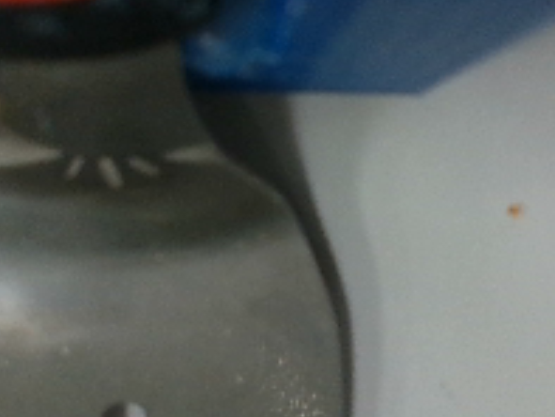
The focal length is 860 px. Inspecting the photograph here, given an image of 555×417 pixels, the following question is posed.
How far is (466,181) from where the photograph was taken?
0.083 m

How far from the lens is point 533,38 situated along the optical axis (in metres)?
0.079

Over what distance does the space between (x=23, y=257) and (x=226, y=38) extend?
0.037 metres

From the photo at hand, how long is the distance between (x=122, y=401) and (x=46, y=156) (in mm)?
25

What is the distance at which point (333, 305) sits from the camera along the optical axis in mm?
87

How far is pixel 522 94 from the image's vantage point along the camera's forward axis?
80 millimetres

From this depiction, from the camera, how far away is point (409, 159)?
8.2 centimetres

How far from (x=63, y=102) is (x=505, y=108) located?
0.041 m

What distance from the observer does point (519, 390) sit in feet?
0.299

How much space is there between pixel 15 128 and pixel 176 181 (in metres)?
0.015

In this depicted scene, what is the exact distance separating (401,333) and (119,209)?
32 millimetres

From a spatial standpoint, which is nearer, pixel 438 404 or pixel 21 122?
pixel 21 122

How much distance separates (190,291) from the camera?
0.080 meters

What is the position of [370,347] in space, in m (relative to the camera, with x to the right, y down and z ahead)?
(0.010, 0.014, 0.089)

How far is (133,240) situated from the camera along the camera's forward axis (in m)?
0.078

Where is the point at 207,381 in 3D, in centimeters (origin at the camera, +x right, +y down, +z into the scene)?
(-0.7, 1.6, 8.3)

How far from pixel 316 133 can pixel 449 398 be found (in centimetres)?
3.2

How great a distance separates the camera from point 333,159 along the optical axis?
0.082 meters

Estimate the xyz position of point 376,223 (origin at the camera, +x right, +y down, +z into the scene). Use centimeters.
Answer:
(1.0, 0.2, 8.4)

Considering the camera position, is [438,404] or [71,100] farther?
[438,404]
